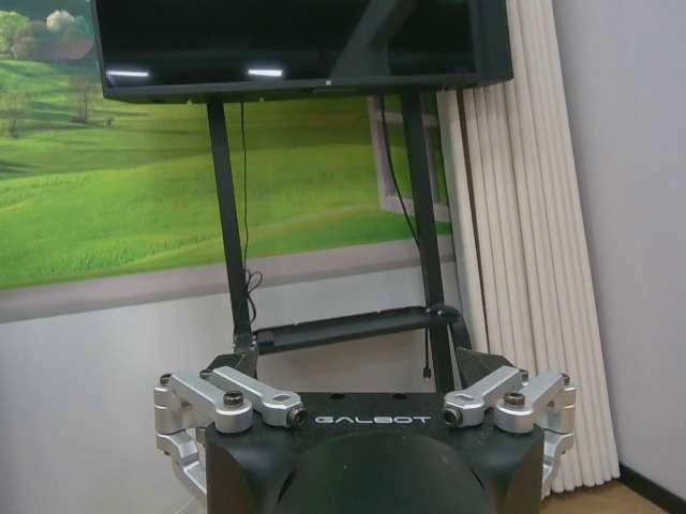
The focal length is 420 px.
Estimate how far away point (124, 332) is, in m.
1.121
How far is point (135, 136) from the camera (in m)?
1.121
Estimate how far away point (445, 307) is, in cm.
108.4
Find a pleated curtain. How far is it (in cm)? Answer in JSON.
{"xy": [525, 236], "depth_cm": 114.4}
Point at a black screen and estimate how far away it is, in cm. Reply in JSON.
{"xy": [291, 43], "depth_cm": 93.9}
